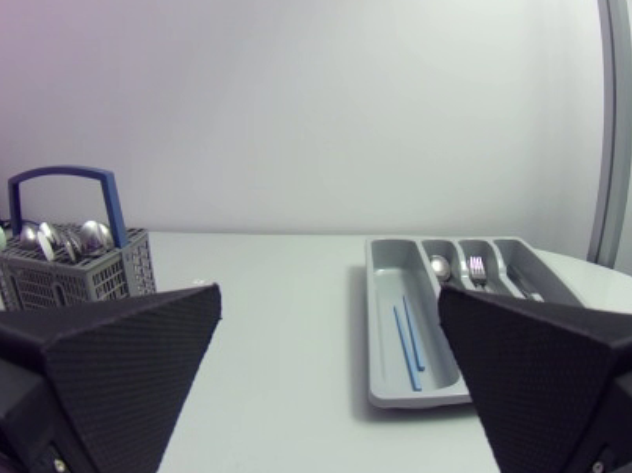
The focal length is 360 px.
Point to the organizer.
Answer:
(388, 340)

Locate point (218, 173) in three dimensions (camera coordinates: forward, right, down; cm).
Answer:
(79.9, -22.7, -14.4)

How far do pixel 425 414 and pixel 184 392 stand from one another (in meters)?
0.277

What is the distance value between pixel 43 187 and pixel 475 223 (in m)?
1.218

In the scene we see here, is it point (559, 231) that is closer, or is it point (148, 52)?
point (148, 52)

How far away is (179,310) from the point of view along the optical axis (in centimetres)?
8.0

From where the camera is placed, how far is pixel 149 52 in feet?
2.330

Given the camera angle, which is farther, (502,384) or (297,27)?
(297,27)

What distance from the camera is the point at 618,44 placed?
0.419 m

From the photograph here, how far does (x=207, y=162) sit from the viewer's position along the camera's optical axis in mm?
792

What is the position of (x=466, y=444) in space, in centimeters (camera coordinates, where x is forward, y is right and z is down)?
(24.6, 12.3, 18.0)

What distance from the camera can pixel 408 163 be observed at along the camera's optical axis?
76.8cm

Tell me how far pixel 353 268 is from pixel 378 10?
0.555 m

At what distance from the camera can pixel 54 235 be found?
351 millimetres

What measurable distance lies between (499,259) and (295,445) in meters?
0.420

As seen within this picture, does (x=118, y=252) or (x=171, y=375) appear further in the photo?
(x=118, y=252)

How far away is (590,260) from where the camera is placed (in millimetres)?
594

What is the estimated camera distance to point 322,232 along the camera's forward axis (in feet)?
2.723

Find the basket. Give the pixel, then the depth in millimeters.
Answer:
[66, 263], 318 millimeters
